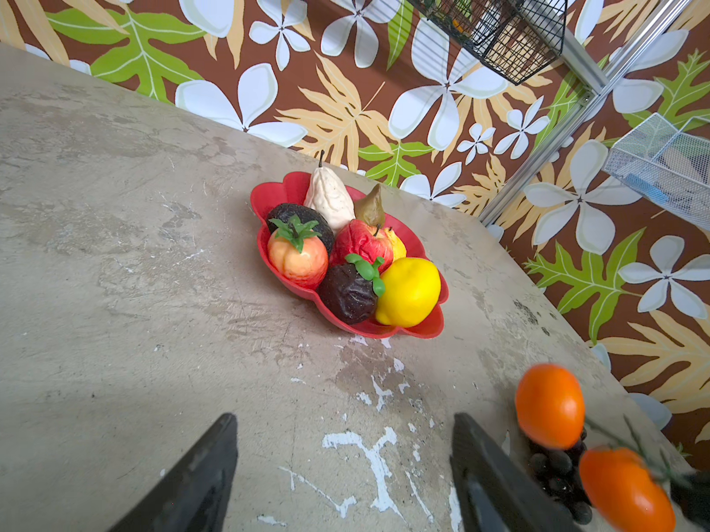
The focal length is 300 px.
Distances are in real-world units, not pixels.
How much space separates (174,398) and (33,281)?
0.125m

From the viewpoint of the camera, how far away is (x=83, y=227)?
0.802 feet

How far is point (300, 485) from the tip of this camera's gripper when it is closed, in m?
0.143

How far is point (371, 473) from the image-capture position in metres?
0.232

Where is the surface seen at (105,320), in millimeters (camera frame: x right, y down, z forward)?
(-177, 36, 207)

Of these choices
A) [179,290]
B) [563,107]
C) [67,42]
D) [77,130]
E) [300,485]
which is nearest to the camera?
[300,485]

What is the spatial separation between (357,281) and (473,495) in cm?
21.1

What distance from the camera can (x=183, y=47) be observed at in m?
0.445

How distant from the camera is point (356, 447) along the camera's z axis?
23.9cm

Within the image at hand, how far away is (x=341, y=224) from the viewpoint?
36.1 cm

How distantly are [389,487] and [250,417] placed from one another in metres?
0.118

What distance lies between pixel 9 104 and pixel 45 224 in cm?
17.5

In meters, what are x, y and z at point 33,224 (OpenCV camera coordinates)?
(-0.252, -0.030, 0.224)

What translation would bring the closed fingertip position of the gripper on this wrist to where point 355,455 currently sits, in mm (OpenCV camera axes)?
(4, 88, 140)

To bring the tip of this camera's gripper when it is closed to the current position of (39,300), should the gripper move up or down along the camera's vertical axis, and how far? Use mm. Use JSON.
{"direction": "up", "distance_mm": 28}

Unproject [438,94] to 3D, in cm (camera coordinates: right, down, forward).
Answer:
(17.3, -33.6, 62.7)

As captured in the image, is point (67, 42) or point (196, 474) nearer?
point (196, 474)

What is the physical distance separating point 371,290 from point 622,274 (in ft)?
2.200

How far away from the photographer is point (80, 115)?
0.333m

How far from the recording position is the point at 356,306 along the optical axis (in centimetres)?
28.6

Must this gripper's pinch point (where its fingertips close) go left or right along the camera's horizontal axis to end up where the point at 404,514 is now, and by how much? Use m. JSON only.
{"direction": "right", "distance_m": 0.040}

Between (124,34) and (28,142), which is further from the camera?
(124,34)

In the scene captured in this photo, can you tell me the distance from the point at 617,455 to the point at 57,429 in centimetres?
31.7

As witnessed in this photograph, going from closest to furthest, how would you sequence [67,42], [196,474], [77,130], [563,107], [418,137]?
[196,474] → [77,130] → [67,42] → [418,137] → [563,107]

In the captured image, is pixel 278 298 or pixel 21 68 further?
pixel 21 68

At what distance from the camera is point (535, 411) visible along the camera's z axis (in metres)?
0.177

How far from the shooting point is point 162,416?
18.8 cm
